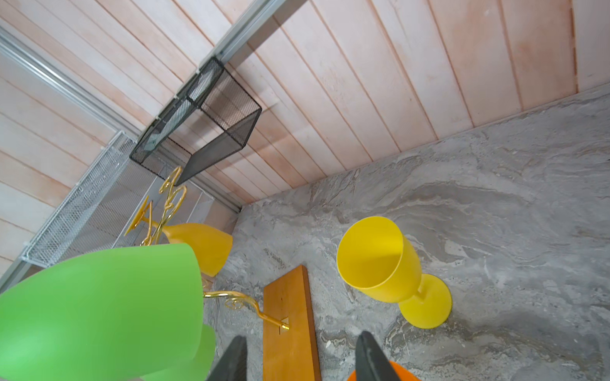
Say the depth of the spot at pixel x=149, y=58. [centimeters] Answer in a sentence.
In camera coordinates, the spot at pixel x=149, y=58 has a depth of 59.8 cm.
Camera-to-spot at pixel x=411, y=96 range, in centimeters? Answer in a sentence.
Seen from the camera, the spot at pixel x=411, y=96 lies at a depth of 50.8 cm.
Depth-wise, which is further back, the spot at pixel x=464, y=341 or the spot at pixel x=73, y=243? Answer in a sentence.
In terms of distance to the camera, between the spot at pixel x=464, y=341 and the spot at pixel x=73, y=243 the larger belongs to the spot at pixel x=73, y=243.
Depth to the spot at pixel x=140, y=287, please. [centimeters] Tell me briefly.
The depth of the spot at pixel x=140, y=287 is 14.7 cm.
Distance between the spot at pixel x=140, y=287 and the spot at pixel x=73, y=243 please
[centimeters] Answer in a sentence.
As the crow flies, the spot at pixel x=140, y=287 to the spot at pixel x=73, y=243 is 62.5 cm.
how far the spot at pixel x=375, y=314 from the spot at pixel x=137, y=148
[centimeters] Answer in a sentence.
The spot at pixel x=375, y=314 and the spot at pixel x=137, y=148 sit about 63.7 cm from each other.
What depth does the camera see the spot at pixel x=137, y=148 at, in centimeters? Answer in a sentence.
From the lens, the spot at pixel x=137, y=148 is about 62.9 cm away.
